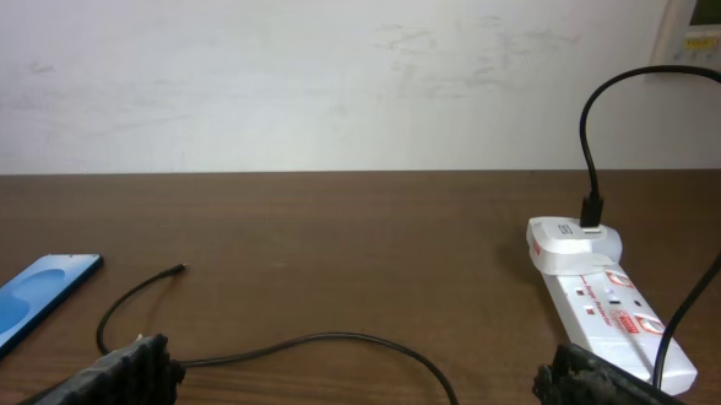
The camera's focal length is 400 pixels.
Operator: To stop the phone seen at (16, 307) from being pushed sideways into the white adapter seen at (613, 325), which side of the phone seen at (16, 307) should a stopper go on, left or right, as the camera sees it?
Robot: Right
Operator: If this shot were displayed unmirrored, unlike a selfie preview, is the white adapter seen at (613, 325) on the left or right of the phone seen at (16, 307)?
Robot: Right
